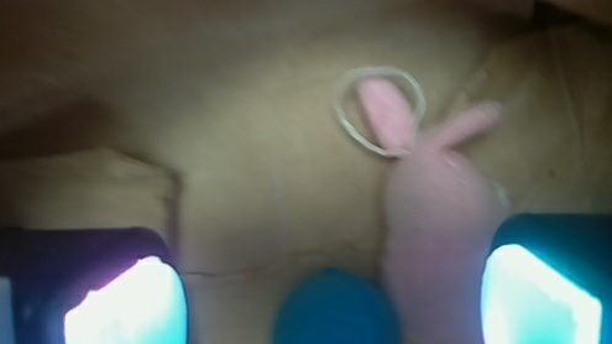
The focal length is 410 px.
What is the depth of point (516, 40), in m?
0.142
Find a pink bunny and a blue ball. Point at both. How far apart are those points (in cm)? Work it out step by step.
Pink bunny: pixel (432, 224), depth ≈ 11.5 cm
Blue ball: pixel (338, 339), depth ≈ 11.3 cm
Offset across the image ≈ 4.2 cm
Depth offset = 11.5 - 11.3 = 0.2 cm
Straight-line distance = sqrt(offset across the image^2 + depth offset^2) = sqrt(4.2^2 + 0.2^2) = 4.2 cm
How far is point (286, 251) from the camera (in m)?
0.142
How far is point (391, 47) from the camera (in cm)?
14.4
